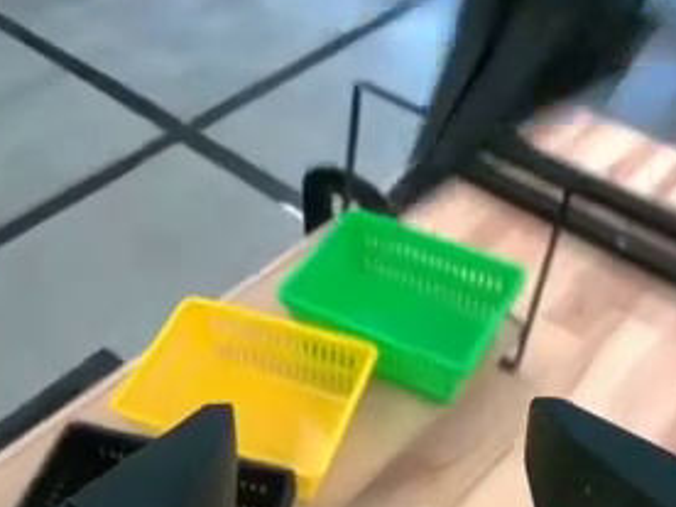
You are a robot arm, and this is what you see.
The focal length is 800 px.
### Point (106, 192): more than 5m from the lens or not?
no

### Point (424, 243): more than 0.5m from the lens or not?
yes

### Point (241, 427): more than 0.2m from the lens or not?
yes

